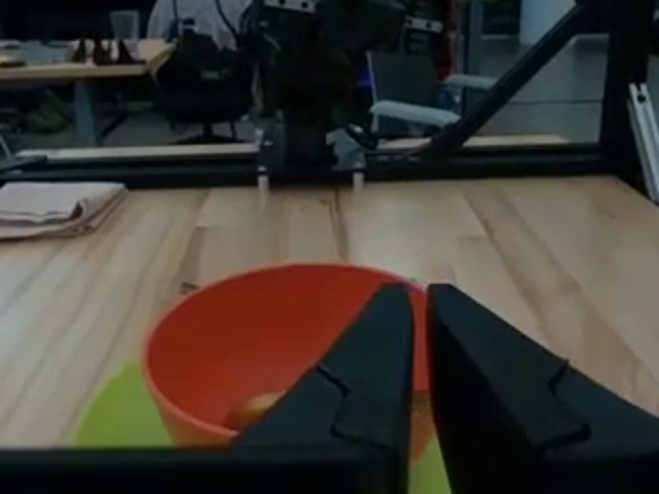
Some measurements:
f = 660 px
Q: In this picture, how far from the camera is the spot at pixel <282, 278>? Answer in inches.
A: 15.6 inches
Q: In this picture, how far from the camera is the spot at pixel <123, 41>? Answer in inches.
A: 100.2 inches
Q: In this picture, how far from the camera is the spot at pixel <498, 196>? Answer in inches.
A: 28.8 inches
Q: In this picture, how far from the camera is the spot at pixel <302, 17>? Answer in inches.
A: 21.9 inches
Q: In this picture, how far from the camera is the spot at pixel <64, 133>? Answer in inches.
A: 149.1 inches
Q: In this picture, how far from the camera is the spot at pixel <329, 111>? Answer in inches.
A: 29.0 inches
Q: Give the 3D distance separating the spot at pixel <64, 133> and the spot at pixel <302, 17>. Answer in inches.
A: 141.1 inches
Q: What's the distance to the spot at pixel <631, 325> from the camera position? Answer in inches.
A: 18.7 inches
